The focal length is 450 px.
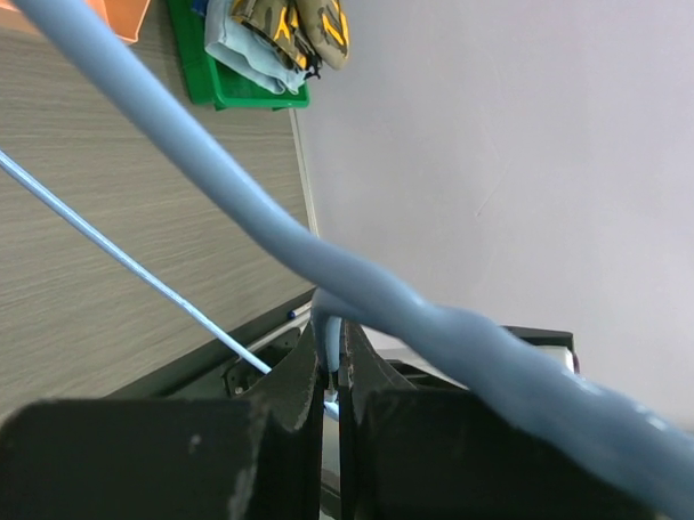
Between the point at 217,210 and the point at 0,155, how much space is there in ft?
0.943

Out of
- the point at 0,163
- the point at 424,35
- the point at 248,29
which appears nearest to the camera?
the point at 0,163

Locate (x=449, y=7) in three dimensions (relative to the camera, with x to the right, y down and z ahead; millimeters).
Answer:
(181, -449, 794)

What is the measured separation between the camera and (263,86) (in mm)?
664

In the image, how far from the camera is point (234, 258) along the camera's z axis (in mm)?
692

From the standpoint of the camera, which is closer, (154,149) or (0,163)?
(0,163)

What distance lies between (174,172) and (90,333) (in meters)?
0.235

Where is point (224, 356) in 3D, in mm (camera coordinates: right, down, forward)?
(-182, 143, 660)

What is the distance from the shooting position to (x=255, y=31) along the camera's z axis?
0.566m

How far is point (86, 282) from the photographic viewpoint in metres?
0.480

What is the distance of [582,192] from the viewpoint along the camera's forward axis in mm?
764

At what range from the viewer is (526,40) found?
753mm

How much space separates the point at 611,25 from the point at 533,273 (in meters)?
0.417

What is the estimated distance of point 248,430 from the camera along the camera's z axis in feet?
0.117

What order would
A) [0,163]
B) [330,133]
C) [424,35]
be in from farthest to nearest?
[330,133] > [424,35] > [0,163]

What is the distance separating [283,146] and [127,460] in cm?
83.8

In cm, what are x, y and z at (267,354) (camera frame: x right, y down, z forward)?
(-13.0, 15.4, 73.1)

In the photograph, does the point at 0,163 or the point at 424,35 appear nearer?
the point at 0,163

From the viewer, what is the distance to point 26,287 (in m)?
0.427

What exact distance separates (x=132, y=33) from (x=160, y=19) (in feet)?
0.354

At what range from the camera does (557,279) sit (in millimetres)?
812

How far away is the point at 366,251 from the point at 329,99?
1.070ft
